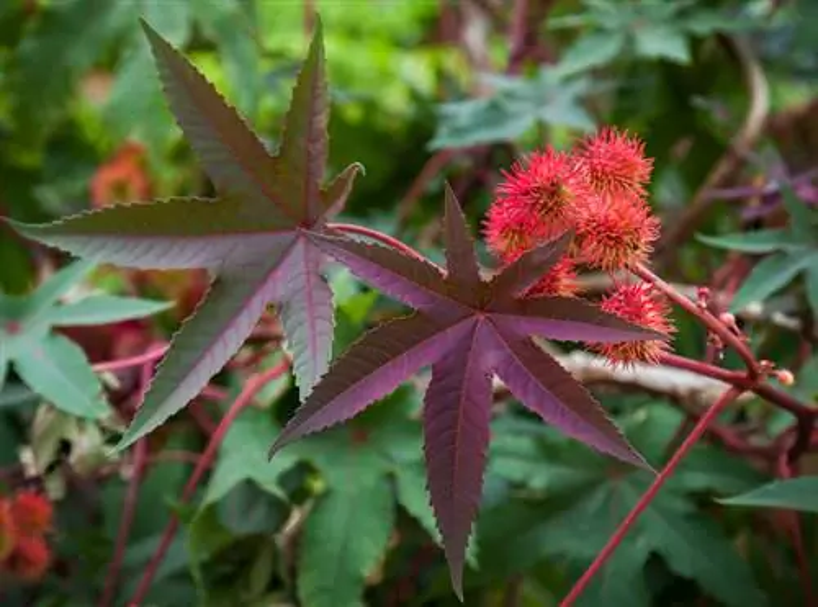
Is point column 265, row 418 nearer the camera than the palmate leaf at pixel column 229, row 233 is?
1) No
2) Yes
1)
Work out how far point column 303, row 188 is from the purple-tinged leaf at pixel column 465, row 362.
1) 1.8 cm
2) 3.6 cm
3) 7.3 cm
3)
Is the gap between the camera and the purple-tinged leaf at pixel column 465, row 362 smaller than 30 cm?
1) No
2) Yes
1)
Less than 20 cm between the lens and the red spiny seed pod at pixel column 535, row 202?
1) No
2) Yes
1)
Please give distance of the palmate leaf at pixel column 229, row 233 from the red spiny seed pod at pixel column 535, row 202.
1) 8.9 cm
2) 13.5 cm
1)
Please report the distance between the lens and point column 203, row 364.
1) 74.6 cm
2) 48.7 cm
2)
